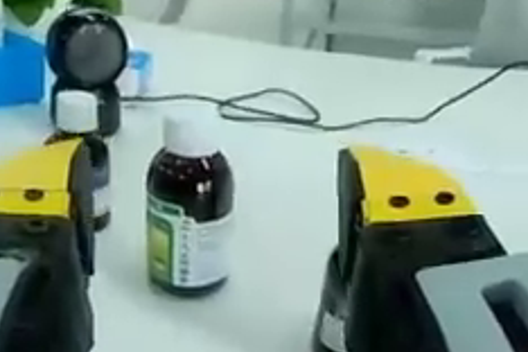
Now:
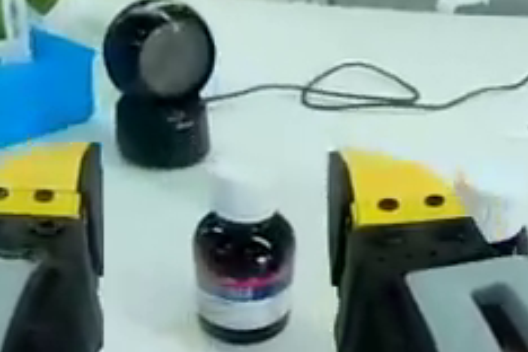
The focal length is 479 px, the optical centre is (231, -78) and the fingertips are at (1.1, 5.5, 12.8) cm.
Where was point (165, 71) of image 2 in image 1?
[87, 62]
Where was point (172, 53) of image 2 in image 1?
[93, 49]
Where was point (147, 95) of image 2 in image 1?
[72, 81]
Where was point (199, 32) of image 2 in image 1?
[116, 36]
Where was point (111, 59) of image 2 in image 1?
[50, 51]
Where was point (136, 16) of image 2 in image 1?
[71, 17]
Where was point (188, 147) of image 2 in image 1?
[99, 124]
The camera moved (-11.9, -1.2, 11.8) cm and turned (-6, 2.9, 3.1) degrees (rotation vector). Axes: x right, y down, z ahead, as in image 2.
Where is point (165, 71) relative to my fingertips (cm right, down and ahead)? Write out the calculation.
In image 1: (87, 62)
Lens distortion: too large to triangulate
Depth ≈ 36.4 cm
Right of the camera ≈ -5.2 cm
Down from the camera ≈ 11.7 cm
From the fingertips = (right, down, depth) - fingertips = (-5.2, 11.7, 36.4) - (1.1, 5.5, 12.8) = (-6.3, 6.2, 23.6) cm
Would the fingertips close on that exact spot? no
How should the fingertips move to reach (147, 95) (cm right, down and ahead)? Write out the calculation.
In image 1: (72, 81)
Lens distortion: too large to triangulate
Depth ≈ 36.0 cm
Right of the camera ≈ -6.6 cm
Down from the camera ≈ 13.8 cm
From the fingertips = (right, down, depth) - fingertips = (-6.6, 13.8, 36.0) - (1.1, 5.5, 12.8) = (-7.7, 8.3, 23.2) cm
Would the fingertips close on that exact spot? no
